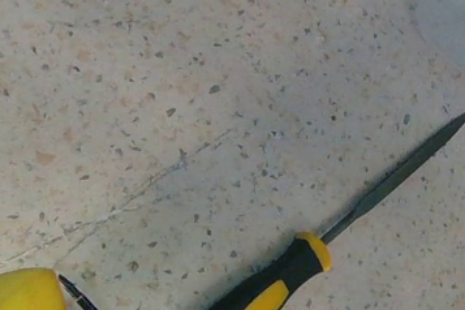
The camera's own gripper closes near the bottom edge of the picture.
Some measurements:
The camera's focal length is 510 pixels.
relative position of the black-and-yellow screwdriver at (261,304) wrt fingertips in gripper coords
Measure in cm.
1.8 cm to the left; 6.6 cm down; 5.9 cm forward

